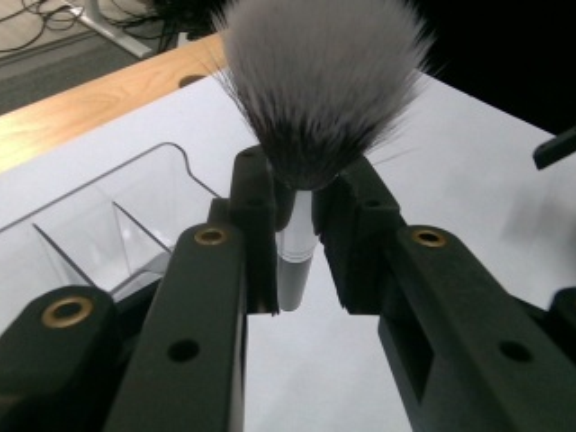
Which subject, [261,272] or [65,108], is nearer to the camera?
[261,272]

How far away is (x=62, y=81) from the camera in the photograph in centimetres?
147.0

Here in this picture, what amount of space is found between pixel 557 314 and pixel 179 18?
208.2 centimetres

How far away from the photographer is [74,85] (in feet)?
4.822

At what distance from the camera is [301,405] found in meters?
0.241

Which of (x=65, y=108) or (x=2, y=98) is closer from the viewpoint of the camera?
(x=65, y=108)

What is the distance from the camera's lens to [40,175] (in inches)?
12.65

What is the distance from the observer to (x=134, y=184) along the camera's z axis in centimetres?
22.0

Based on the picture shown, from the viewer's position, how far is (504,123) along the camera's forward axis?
0.507 m

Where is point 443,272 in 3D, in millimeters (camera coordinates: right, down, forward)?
(28, 10, 71)

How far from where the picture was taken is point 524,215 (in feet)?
1.301

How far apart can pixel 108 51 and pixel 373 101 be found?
1.913 m

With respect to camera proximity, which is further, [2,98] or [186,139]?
[2,98]

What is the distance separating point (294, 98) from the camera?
0.075 m

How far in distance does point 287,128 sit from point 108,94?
1.423 feet

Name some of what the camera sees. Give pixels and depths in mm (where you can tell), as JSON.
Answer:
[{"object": "clear divided organizer", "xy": [74, 243]}, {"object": "makeup brush", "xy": [317, 89], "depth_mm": 73}]

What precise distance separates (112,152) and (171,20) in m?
1.760

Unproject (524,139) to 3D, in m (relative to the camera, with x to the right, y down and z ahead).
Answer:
(0.293, -0.095, 0.490)
